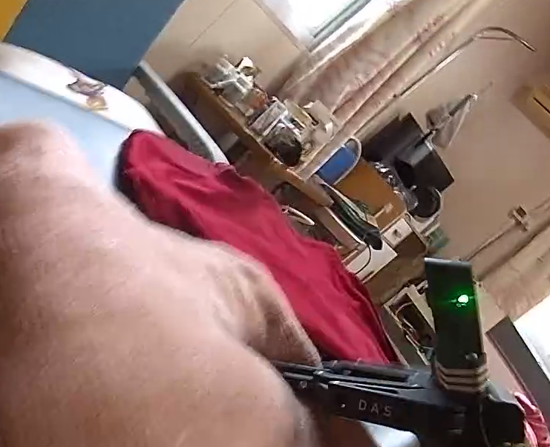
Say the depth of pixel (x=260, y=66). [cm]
Around 177.8 centimetres.
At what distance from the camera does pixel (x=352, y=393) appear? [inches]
Around 9.5 inches.
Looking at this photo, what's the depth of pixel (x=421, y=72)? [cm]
Around 192.2 centimetres.
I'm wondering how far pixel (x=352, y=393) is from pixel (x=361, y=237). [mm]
Around 1852 millimetres.
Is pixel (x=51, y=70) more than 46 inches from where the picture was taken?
No.
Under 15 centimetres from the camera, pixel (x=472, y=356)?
No.
